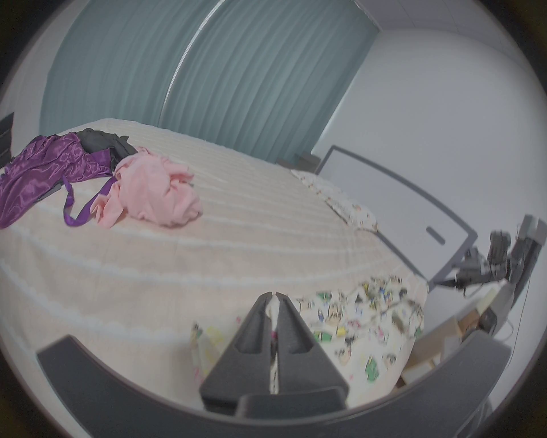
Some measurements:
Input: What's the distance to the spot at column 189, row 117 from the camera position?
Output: About 1049 mm.
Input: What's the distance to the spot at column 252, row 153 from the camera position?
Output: About 1510 mm.
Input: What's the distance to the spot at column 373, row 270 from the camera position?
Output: About 461 mm.
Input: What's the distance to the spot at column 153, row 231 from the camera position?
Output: About 208 mm.
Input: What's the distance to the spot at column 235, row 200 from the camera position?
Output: About 426 mm.
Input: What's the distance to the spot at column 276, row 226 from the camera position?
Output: About 405 mm.
